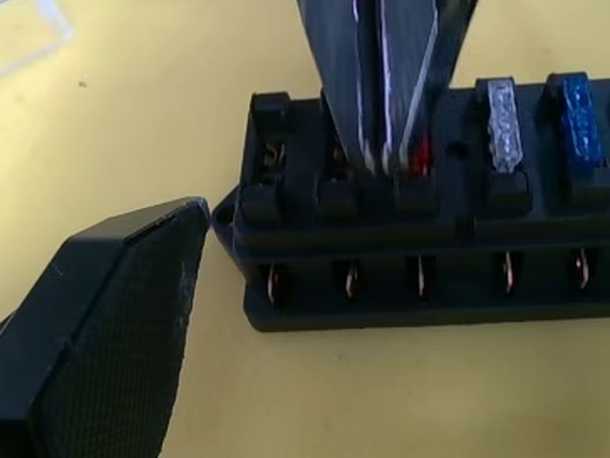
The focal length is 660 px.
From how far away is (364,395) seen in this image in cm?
12.1

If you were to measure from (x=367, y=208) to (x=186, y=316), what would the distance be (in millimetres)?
35

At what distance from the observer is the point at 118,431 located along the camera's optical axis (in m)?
0.073

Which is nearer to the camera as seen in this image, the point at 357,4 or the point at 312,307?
the point at 357,4

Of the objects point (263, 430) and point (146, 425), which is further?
point (263, 430)

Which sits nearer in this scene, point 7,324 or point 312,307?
point 7,324

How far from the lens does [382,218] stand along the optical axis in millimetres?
111

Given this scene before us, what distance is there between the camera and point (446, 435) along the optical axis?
4.50 inches

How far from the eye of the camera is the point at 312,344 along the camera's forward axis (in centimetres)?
12.7

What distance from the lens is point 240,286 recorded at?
5.35 inches

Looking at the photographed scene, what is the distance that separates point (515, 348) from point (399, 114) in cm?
5.6

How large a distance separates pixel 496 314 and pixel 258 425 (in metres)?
0.046

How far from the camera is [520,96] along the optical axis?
4.72 inches

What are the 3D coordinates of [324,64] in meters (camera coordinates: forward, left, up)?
(0.089, -0.003, 0.022)

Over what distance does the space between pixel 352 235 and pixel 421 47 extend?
3.8 cm

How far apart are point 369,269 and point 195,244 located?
38 millimetres

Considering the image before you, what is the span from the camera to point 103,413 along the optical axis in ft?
0.230

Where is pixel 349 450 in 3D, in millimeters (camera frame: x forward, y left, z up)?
(115, -8, -37)

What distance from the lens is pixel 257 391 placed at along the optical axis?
121mm

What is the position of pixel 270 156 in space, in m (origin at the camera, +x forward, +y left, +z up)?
(0.120, 0.006, 0.013)
